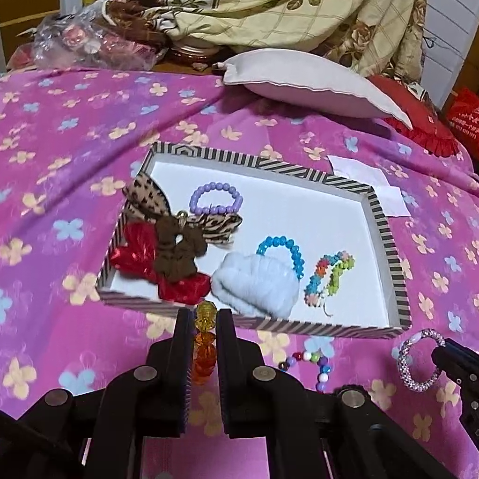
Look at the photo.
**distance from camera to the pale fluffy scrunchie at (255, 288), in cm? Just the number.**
25.9

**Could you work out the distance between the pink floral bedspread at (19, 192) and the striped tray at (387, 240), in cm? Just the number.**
49.4

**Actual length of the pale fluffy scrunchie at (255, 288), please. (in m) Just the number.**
0.085

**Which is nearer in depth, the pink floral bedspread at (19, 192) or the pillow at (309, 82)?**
pink floral bedspread

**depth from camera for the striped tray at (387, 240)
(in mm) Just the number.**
328

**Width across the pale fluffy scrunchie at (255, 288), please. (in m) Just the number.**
0.060

